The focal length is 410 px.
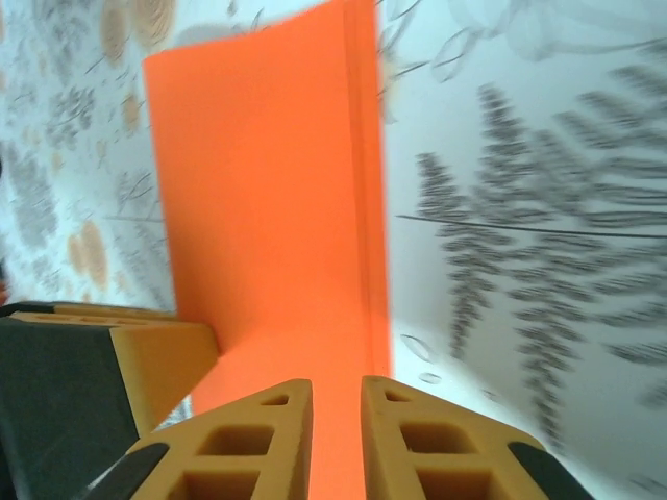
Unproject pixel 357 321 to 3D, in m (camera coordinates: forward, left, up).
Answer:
(0.117, -0.007, -0.021)

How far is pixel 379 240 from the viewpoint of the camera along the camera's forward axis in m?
0.108

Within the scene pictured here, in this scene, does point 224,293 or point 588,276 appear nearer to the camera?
point 588,276

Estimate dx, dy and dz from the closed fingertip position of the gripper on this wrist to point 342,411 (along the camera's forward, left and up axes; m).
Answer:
(0.035, -0.002, -0.017)

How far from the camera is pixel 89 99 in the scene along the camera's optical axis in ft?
0.743

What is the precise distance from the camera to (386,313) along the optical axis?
0.111 metres

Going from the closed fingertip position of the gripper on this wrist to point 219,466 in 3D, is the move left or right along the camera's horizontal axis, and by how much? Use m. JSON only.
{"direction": "left", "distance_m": 0.017}

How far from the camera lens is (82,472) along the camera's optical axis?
0.117 m

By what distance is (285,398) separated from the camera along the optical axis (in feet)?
0.267

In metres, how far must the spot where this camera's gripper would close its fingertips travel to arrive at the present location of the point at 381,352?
0.025

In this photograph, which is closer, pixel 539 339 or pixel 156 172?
pixel 539 339

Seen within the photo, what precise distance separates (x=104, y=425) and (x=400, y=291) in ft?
0.312

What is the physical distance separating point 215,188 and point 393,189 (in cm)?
7.4

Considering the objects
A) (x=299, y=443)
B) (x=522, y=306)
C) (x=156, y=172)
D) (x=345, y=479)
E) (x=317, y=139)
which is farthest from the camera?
(x=156, y=172)

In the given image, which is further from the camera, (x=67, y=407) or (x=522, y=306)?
(x=67, y=407)

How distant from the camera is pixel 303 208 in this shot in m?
0.122

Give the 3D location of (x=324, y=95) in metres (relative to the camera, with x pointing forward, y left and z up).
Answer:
(0.111, 0.003, 0.042)

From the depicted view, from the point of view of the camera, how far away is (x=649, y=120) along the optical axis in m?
0.067

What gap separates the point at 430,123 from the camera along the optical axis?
0.093 metres

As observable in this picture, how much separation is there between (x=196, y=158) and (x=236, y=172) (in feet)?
0.080

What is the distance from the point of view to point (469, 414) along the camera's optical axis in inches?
2.89

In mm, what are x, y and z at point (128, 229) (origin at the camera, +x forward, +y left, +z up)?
(222, 112, 11)

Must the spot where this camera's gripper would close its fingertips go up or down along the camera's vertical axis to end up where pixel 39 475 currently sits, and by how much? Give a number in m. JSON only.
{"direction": "down", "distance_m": 0.029}

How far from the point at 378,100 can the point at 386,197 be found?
24 millimetres

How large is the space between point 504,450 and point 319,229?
74mm

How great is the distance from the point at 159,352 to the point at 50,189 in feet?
0.833

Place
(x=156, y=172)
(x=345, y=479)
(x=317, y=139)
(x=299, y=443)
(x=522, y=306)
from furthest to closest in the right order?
1. (x=156, y=172)
2. (x=345, y=479)
3. (x=317, y=139)
4. (x=522, y=306)
5. (x=299, y=443)
